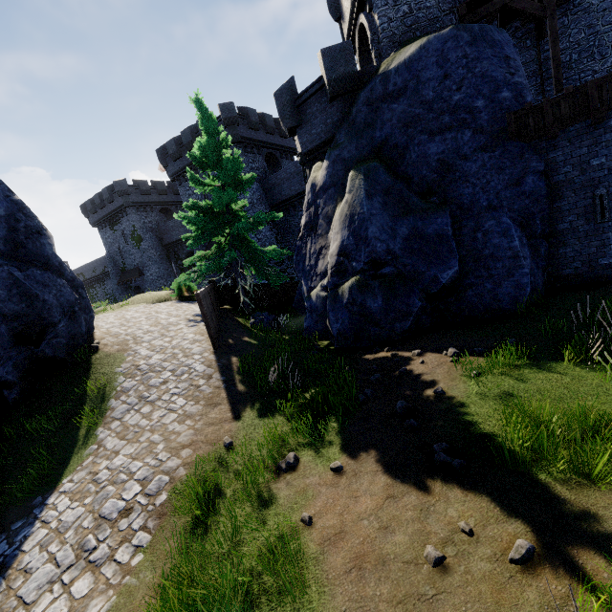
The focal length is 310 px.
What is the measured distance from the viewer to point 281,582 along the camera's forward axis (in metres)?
3.57

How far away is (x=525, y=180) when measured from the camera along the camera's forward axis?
9531mm

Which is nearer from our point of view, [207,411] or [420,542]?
[420,542]

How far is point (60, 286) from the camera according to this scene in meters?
9.80

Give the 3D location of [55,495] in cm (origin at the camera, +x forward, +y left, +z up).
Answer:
(604, 493, -374)

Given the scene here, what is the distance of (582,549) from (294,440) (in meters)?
4.33

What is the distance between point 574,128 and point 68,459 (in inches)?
634

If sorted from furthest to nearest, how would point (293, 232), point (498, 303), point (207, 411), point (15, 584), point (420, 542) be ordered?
point (293, 232) → point (498, 303) → point (207, 411) → point (15, 584) → point (420, 542)

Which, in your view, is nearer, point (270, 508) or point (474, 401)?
point (270, 508)

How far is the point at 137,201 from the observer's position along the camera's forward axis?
39844 millimetres

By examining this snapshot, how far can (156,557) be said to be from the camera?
4.33 m

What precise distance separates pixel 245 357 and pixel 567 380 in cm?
806

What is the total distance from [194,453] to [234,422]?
109 centimetres

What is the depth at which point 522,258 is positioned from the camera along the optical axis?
9.27 meters

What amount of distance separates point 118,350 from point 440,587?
11.2 metres

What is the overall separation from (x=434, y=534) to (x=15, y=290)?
35.5 ft

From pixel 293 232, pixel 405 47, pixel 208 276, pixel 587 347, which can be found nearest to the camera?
pixel 587 347

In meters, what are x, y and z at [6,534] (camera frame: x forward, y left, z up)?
(5.50, 5.39, -4.10)

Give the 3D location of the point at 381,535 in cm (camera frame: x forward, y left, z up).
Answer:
(381, -93, -285)

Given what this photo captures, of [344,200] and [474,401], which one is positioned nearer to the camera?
[474,401]

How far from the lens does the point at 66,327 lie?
961cm

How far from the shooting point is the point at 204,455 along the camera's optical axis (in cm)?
552

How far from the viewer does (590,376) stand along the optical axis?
538cm
